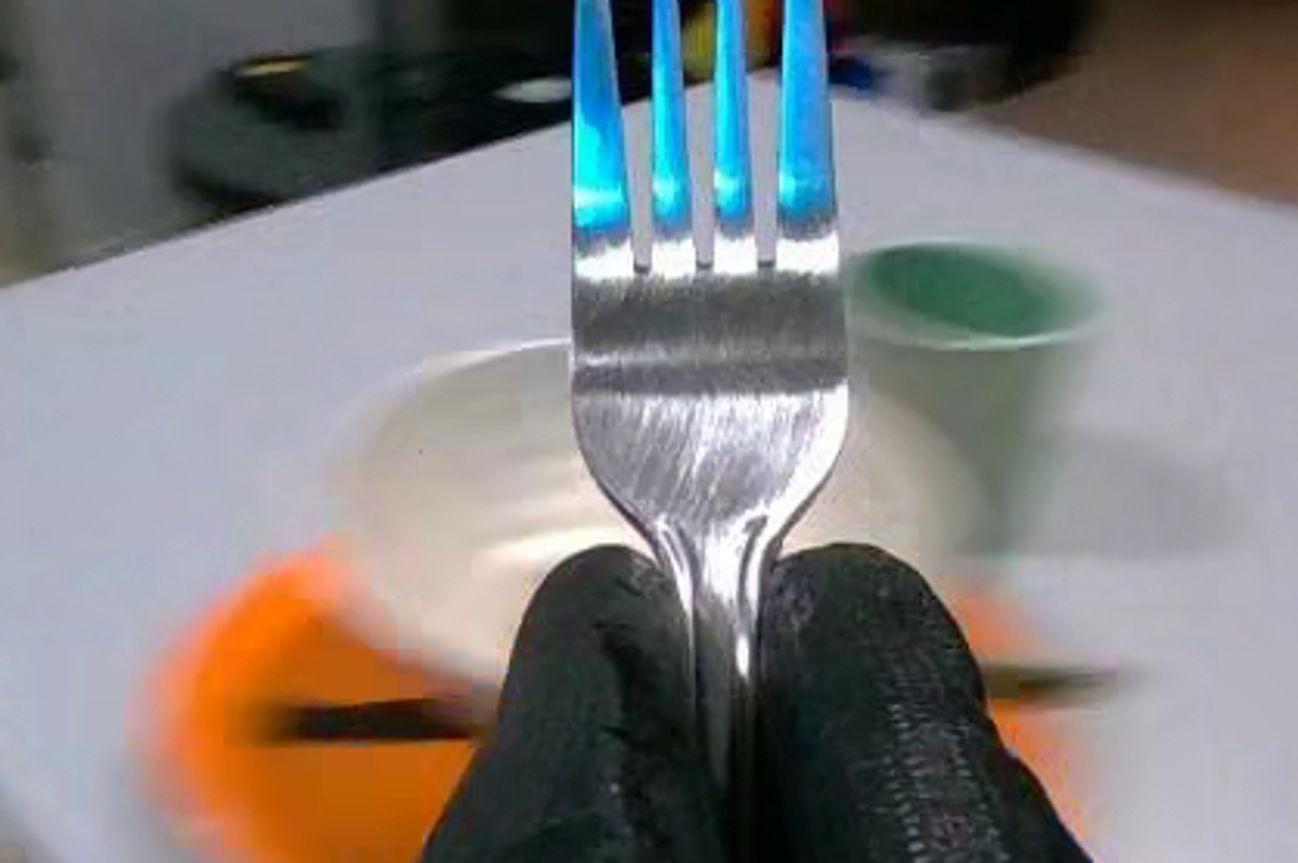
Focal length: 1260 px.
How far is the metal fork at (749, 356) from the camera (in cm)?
11.5
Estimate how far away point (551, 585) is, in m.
0.096
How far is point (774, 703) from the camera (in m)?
0.080
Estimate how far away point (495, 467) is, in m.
0.326
